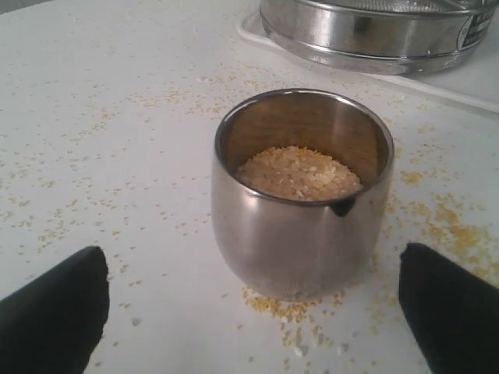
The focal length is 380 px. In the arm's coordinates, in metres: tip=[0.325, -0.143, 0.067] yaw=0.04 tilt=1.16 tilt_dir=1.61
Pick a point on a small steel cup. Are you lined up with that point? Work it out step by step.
Small steel cup: pixel (291, 249)
Spot straight below the gripper: (253, 352)
Gap right in the picture ≈ 0.014 m
Gap up in the picture ≈ 0.016 m
Picture right, in the arm's axes = (cos(yaw), sin(yaw)) = (cos(0.04), sin(0.04)) = (0.999, 0.040)
Picture up, in the arm's axes = (-sin(yaw), cos(yaw)) = (-0.040, 0.999)
Move = gap right * picture right + gap up * picture up = 0.014 * (0.999, 0.040) + 0.016 * (-0.040, 0.999) = (0.013, 0.017) m
Goal = tip + move = (0.325, -0.143) + (0.013, 0.017) = (0.338, -0.126) m
Distance to move = sqrt(0.013^2 + 0.017^2) = 0.021 m
Lined up (within 0.02 m)? 0.021 >= 0.02, so no
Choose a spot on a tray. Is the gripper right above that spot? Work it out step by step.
Tray: pixel (470, 83)
Spot straight below the gripper: (253, 352)
Gap right in the picture ≈ 0.170 m
Gap up in the picture ≈ 0.200 m
Picture right, in the arm's axes = (cos(yaw), sin(yaw)) = (cos(0.04), sin(0.04)) = (0.999, 0.040)
Picture up, in the arm's axes = (-sin(yaw), cos(yaw)) = (-0.040, 0.999)
Move = gap right * picture right + gap up * picture up = 0.170 * (0.999, 0.040) + 0.200 * (-0.040, 0.999) = (0.162, 0.207) m
Goal = tip + move = (0.325, -0.143) + (0.162, 0.207) = (0.487, 0.064) m
Distance to move = sqrt(0.162^2 + 0.207^2) = 0.263 m
Lined up (within 0.02 m)? 0.263 >= 0.02, so no
